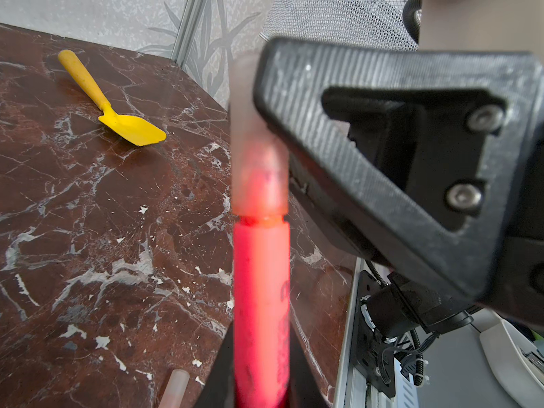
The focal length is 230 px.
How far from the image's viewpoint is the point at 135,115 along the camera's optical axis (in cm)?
39.1

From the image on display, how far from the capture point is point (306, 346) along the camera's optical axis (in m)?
0.29

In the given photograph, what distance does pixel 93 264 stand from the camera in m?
0.21

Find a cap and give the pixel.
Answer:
(257, 169)

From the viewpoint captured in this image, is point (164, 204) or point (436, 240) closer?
point (436, 240)

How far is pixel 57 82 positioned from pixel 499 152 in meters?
0.50

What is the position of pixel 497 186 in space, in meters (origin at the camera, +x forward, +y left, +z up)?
(0.065, -0.061, 0.005)

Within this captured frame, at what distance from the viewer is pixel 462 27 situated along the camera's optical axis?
0.319 ft

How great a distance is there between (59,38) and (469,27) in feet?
2.01

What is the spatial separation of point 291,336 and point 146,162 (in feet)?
1.10

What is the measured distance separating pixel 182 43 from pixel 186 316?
0.73m

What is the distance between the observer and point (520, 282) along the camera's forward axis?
2.45 inches

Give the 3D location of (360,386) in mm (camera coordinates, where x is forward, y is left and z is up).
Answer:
(300, -113, -219)

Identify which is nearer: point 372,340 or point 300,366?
point 300,366

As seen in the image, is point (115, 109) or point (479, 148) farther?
point (115, 109)

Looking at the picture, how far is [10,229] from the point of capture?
19.2 cm

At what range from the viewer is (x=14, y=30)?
1.157ft

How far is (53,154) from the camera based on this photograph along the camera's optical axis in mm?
258
